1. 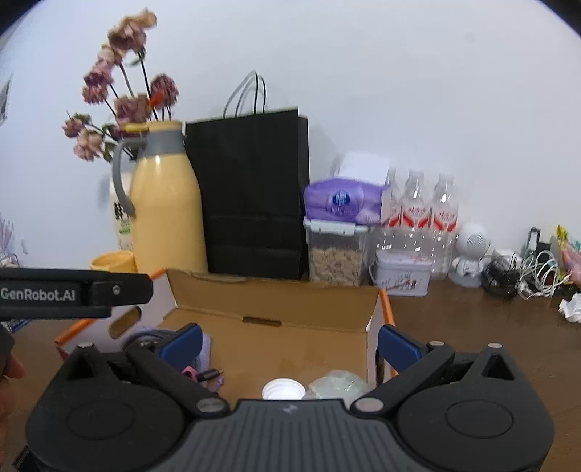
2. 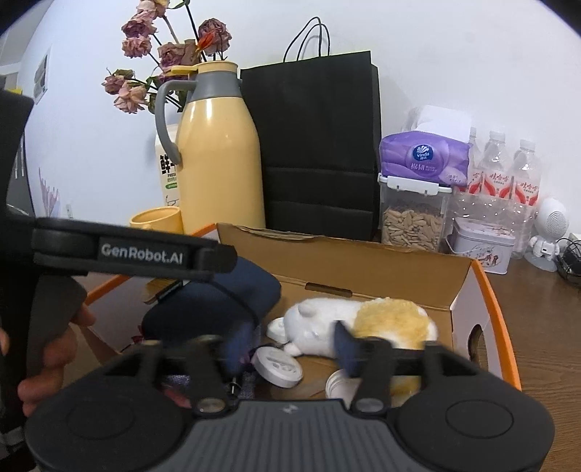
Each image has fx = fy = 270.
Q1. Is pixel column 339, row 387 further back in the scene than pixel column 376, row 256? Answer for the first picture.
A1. No.

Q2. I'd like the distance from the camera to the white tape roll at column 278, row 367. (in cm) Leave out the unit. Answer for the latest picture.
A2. 19

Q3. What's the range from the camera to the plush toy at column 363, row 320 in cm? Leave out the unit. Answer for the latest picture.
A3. 19

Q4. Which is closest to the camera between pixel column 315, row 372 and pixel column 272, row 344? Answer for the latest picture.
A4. pixel column 315, row 372

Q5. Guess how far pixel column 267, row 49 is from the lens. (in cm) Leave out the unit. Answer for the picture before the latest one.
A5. 48

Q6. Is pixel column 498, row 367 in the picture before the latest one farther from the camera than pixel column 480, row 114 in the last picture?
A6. No.

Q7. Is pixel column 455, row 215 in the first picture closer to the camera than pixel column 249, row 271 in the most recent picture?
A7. No.

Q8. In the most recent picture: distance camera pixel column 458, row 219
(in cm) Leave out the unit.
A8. 39

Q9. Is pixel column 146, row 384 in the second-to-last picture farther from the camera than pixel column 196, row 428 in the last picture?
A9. Yes.

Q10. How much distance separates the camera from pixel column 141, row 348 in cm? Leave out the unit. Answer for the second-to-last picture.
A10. 8

